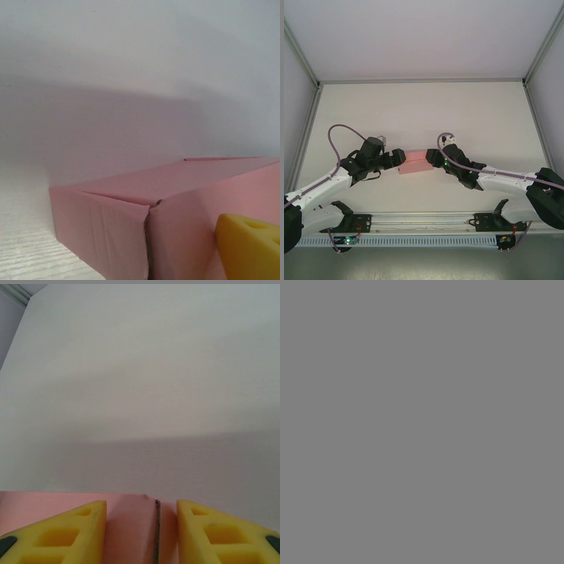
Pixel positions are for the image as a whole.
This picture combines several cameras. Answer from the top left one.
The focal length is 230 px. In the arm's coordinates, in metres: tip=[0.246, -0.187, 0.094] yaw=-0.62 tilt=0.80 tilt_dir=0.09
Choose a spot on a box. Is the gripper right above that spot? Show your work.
Box: at (154, 216)
Going straight down, the gripper lands at: (110, 224)
Gap right in the image ≈ 0.003 m
Gap up in the image ≈ 0.008 m
Image right, in the arm's axes = (cos(yaw), sin(yaw)) = (cos(-0.62), sin(-0.62)) = (0.814, -0.581)
Image up, in the arm's axes = (-sin(yaw), cos(yaw)) = (0.581, 0.814)
Move = gap right * image right + gap up * image up = 0.003 * (0.814, -0.581) + 0.008 * (0.581, 0.814) = (0.007, 0.005) m
Target = tip + move = (0.246, -0.187) + (0.007, 0.005) = (0.253, -0.182) m
Length of the move = sqrt(0.007^2 + 0.005^2) = 0.009 m
Lined up (within 0.02 m)? 0.009 < 0.02, so yes
